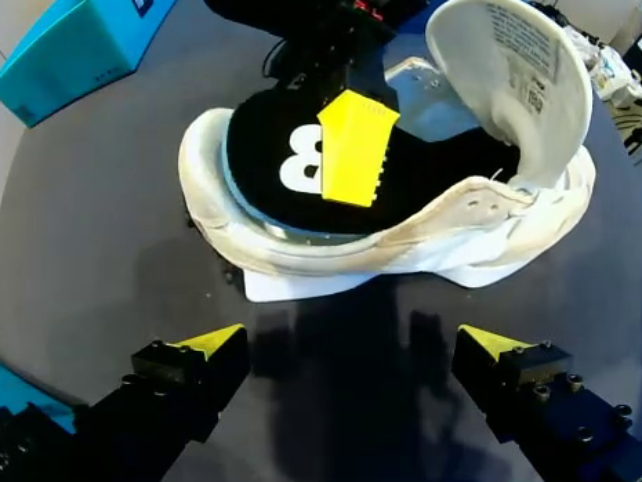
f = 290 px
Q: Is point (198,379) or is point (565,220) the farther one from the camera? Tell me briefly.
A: Point (565,220) sits farther back.
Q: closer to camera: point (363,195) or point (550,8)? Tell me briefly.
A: Point (363,195), it seems.
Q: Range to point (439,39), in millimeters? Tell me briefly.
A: I'd estimate 86 millimetres.
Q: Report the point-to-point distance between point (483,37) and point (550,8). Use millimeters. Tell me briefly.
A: Roughly 2482 millimetres in a straight line.
